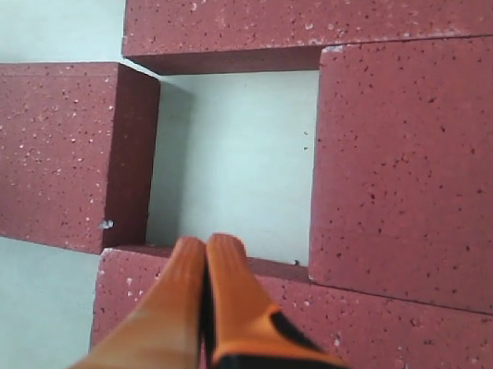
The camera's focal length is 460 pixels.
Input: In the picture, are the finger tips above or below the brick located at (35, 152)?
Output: Below
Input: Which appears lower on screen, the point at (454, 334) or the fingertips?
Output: The point at (454, 334)
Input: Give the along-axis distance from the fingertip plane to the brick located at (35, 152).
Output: 18.8 cm
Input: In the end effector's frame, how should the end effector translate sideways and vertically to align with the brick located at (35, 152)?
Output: Left: 11.4 cm; down: 3.7 cm
